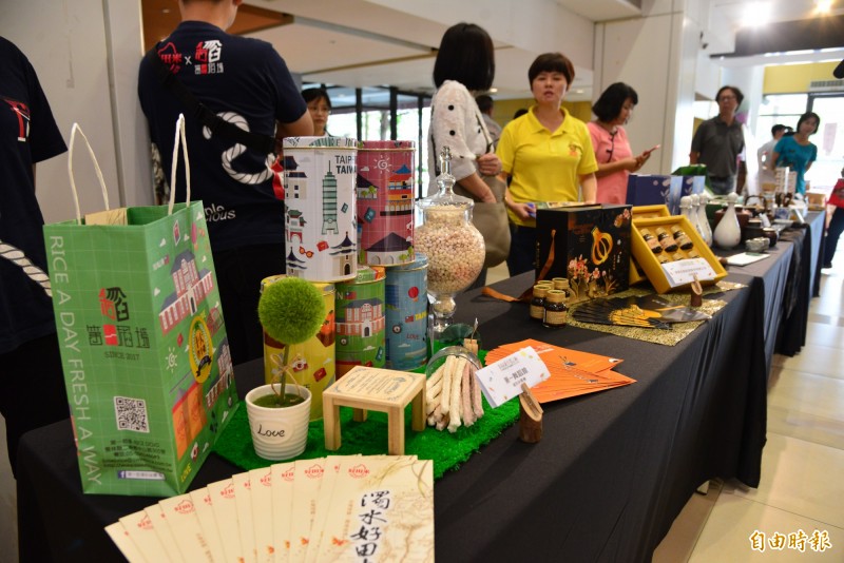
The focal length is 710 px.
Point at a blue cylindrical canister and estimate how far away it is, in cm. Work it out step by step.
Pixel: (407, 314)
Edges: (405, 370), (418, 253)
Span in pixels = sqrt((418 - 405)**2 + (370 - 253)**2) = 118 px
Physical span ~ 16.4 cm
Depth = focal length * physical span / span in pixels = 710 * 16.4 / 118 = 98.7 cm
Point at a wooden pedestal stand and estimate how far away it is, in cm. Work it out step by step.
Pixel: (376, 399)
Edges: (323, 407), (424, 398)
Span in pixels = sqrt((424 - 323)**2 + (407 - 398)**2) = 101 px
Physical span ~ 11.2 cm
Depth = focal length * physical span / span in pixels = 710 * 11.2 / 101 = 78.7 cm
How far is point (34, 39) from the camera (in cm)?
152.8
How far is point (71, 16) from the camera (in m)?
1.589
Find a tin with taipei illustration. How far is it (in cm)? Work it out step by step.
Pixel: (320, 208)
Edges: (319, 137), (322, 280)
Span in pixels = sqrt((322 - 319)**2 + (280 - 137)**2) = 143 px
Physical span ~ 17.5 cm
Depth = focal length * physical span / span in pixels = 710 * 17.5 / 143 = 86.9 cm
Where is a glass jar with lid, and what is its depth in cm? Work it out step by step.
Pixel: (447, 246)
Edges: (433, 343), (447, 147)
Span in pixels = sqrt((447 - 433)**2 + (343 - 147)**2) = 196 px
Physical span ~ 31.9 cm
Depth = focal length * physical span / span in pixels = 710 * 31.9 / 196 = 115.6 cm
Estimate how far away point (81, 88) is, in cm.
161.7
